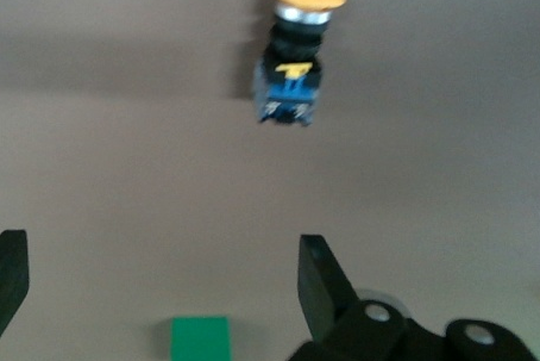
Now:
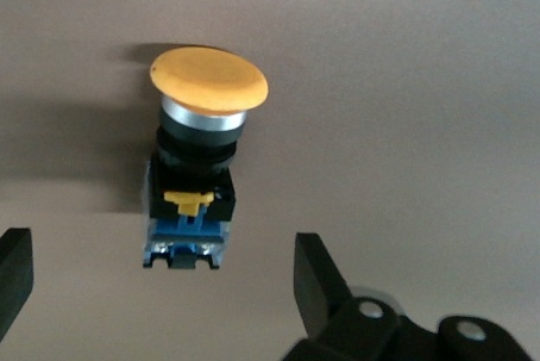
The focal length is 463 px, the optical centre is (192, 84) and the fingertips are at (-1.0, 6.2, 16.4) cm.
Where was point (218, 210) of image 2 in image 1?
[311, 79]
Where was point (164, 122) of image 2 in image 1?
[276, 21]
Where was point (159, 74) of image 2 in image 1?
out of view
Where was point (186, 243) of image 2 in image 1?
[288, 106]
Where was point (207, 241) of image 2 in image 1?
[303, 103]
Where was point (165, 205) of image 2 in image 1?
[275, 75]
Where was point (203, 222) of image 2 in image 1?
[301, 88]
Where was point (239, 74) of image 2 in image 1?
out of view
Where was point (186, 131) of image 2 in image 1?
[290, 25]
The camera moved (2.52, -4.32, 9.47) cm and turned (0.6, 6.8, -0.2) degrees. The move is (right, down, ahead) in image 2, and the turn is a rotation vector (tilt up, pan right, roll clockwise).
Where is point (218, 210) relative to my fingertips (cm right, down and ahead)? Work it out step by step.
Match in image 1: (311, 79)
Lens distortion: small
Corrected for the turn = (311, 79) rotated by (-0.6, -6.8, 0.2) degrees = (254, 84)
Disparity in y = 84 - 210 = -126 px
Pixels from centre = 84 - 84 = 0 px
Depth = (focal length * move down - pixels from centre * move ahead) / disparity = (463 * (-4.32) - 0 * 9.47) / (-126) = (-2000.16 - 0) / (-126) = -2000.16 / (-126) = 15.9 cm
Right of the camera = (x - centre x) * depth / focal length = (218 - 192) * 15.9 / 463 = 0.9 cm
Down from the camera = (y - centre y) * depth / focal length = (210 - 84) * 15.9 / 463 = 4.3 cm
Offset = (right, down, depth) - fingertips = (0.9, 4.3, 15.9) - (-1.0, 6.2, 16.4) = (1.9, -1.9, -0.5) cm
Would closing now pinch that exact spot? no
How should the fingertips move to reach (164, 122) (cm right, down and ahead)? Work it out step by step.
Match in image 1: (276, 21)
Lens distortion: small
Corrected for the turn = (276, 21) rotated by (-0.6, -6.8, 0.2) degrees = (220, 27)
Disparity in y = 27 - 122 = -95 px
Pixels from centre = 27 - 84 = -57 px
Depth = (focal length * move down - pixels from centre * move ahead) / disparity = (463 * (-4.32) - (-57) * 9.47) / (-95) = (-2000.16 - (-539.79)) / (-95) = -1460.37 / (-95) = 15.4 cm
Right of the camera = (x - centre x) * depth / focal length = (164 - 192) * 15.4 / 463 = -0.9 cm
Down from the camera = (y - centre y) * depth / focal length = (122 - 84) * 15.4 / 463 = 1.3 cm
Offset = (right, down, depth) - fingertips = (-0.9, 1.3, 15.4) - (-1.0, 6.2, 16.4) = (0.1, -4.9, -1.0) cm
Would closing now pinch that exact spot? no
